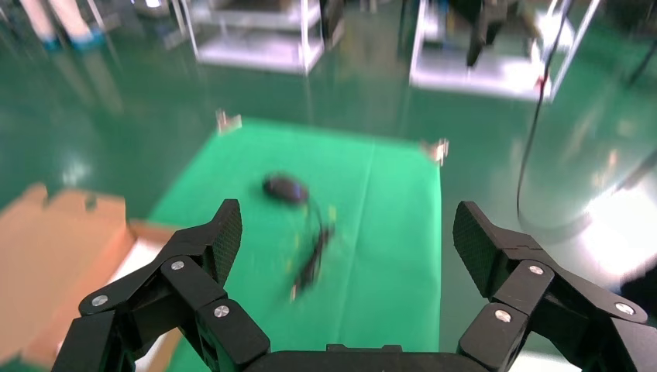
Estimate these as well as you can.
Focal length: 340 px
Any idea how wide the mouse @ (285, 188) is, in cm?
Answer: Around 6 centimetres across.
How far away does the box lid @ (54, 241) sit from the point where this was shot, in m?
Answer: Close to 0.61 metres.
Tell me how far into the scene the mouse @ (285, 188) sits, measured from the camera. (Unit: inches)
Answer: 27 inches from the camera.
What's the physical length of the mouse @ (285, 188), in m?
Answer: 0.10 metres.
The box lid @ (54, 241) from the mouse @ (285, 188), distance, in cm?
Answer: Roughly 43 centimetres in a straight line.
